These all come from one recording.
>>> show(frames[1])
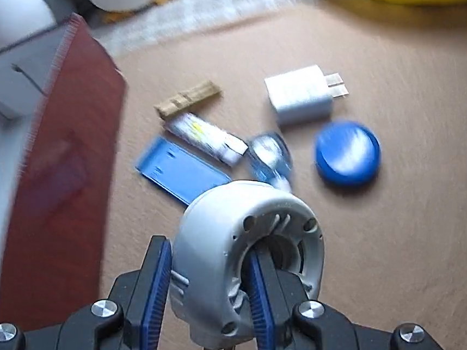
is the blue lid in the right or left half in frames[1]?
Right

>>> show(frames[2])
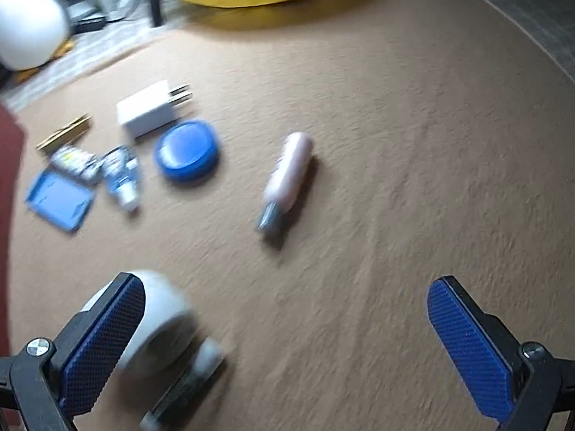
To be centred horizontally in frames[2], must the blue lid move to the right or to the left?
Right

